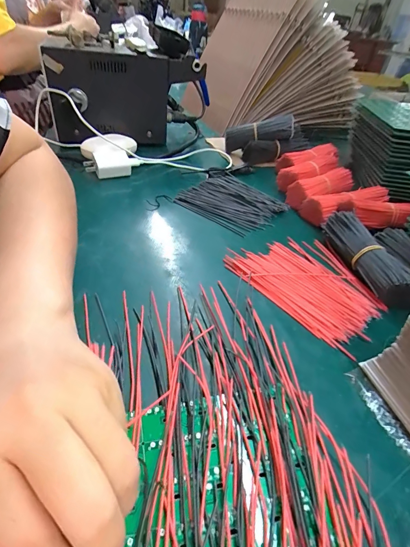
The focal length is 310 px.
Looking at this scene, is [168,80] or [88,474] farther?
[168,80]

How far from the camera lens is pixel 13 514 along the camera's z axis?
99 mm

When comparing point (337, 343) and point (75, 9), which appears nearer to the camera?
point (337, 343)

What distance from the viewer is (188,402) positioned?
0.198 m

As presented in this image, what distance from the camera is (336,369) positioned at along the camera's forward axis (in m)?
0.236

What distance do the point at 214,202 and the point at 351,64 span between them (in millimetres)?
549

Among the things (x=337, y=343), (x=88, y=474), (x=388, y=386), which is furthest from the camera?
(x=337, y=343)

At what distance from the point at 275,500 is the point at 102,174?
0.421 metres

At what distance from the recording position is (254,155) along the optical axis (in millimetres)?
518

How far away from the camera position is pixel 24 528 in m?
0.100

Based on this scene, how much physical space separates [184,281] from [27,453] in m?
0.213

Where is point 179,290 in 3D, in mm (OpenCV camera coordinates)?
(-24, 16, 287)

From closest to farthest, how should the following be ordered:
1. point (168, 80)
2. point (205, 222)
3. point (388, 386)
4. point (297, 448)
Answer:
1. point (297, 448)
2. point (388, 386)
3. point (205, 222)
4. point (168, 80)

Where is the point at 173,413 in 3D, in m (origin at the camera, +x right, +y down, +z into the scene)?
(-0.020, 0.088, 0.192)

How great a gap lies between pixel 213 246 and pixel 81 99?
1.057 feet

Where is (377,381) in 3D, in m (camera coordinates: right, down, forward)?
(0.127, 0.080, 0.228)

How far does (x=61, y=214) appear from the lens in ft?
0.835

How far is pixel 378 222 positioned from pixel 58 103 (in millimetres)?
484

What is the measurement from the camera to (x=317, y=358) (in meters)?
0.244

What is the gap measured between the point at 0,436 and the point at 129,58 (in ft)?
1.689

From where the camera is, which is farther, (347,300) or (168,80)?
(168,80)

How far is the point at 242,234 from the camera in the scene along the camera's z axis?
1.214 feet

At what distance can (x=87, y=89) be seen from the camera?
1.516 feet
